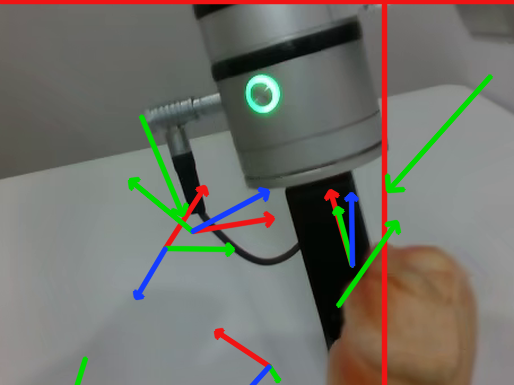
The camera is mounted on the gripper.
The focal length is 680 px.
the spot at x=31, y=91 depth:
48.1 in
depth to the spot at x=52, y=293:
20.7 in
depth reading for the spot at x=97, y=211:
24.6 in
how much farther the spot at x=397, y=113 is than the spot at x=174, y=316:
10.2 in
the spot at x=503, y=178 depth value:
24.2 in
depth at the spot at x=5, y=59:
46.8 in
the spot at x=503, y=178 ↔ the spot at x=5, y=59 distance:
35.4 in
